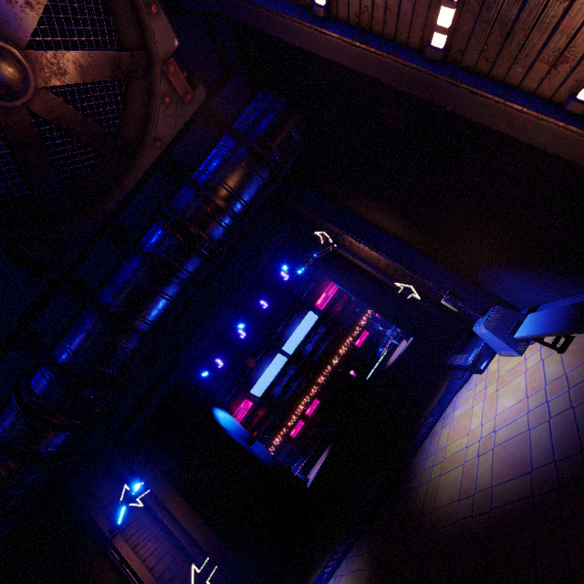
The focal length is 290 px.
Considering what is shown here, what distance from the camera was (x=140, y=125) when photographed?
17.2 ft

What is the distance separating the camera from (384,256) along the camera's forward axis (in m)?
8.82

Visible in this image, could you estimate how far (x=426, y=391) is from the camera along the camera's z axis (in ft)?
39.3

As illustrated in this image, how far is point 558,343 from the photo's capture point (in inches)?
244

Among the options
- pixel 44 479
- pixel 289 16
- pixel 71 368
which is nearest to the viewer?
pixel 289 16

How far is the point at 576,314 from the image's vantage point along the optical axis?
4.93 meters

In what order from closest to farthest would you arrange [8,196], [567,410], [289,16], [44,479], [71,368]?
1. [289,16]
2. [8,196]
3. [567,410]
4. [71,368]
5. [44,479]

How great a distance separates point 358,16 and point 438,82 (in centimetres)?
138

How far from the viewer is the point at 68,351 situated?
252 inches

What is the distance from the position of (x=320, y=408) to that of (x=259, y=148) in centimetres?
3928

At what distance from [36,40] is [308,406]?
41.3m

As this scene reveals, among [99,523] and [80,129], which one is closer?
[80,129]

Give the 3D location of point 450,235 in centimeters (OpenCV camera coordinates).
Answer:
(419, -149, 773)

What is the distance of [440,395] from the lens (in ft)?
34.0

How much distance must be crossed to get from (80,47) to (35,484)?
879 cm

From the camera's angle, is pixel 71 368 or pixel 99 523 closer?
pixel 71 368

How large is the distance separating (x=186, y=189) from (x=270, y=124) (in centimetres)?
248

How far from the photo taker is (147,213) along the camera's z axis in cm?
716

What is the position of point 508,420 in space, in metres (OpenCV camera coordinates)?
(4.50, 2.66, 6.06)

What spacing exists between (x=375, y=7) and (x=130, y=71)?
3628 mm

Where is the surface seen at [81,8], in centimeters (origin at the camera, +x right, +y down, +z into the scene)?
(-283, -381, 393)

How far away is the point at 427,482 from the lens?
736 cm

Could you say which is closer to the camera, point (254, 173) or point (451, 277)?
point (254, 173)
